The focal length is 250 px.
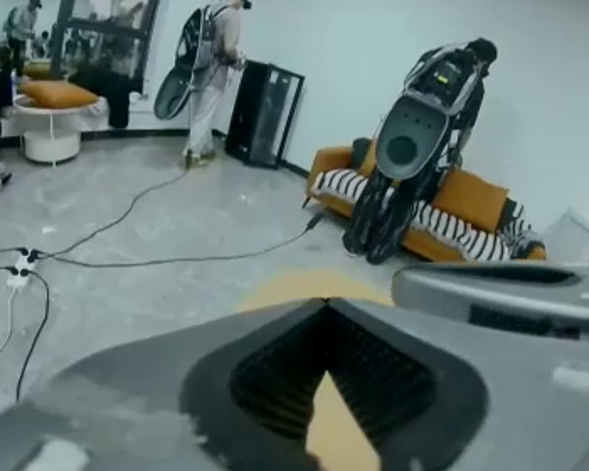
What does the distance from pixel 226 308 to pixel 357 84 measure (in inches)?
80.97

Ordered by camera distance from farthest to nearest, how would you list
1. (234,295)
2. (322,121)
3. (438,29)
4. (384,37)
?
(322,121) > (384,37) > (438,29) > (234,295)

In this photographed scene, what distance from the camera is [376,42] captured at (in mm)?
1719

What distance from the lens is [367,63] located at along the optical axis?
1.834 meters

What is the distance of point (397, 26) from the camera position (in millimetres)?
1553

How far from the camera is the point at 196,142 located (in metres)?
2.057

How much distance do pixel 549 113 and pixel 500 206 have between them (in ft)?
2.709

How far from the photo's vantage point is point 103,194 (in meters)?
1.468

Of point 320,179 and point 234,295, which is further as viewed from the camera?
point 320,179

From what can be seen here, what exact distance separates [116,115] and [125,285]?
1932mm

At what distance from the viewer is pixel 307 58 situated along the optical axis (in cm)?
213.2

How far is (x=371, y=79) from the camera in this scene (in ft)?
6.169

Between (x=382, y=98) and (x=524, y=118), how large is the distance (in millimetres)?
1180

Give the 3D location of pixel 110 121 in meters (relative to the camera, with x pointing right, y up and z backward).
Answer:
(-1.810, 0.985, -2.020)

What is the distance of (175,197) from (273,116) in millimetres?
1281

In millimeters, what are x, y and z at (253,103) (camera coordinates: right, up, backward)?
(-431, 1276, -2260)

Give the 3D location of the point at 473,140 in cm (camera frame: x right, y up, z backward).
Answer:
(141.0, 68.6, -161.1)

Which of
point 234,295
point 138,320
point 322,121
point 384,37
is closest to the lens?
point 138,320

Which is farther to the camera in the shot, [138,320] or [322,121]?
[322,121]

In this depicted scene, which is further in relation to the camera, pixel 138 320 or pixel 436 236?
pixel 436 236

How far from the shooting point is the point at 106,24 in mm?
1596

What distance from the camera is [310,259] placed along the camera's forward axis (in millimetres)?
1543

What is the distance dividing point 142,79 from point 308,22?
6.176 ft
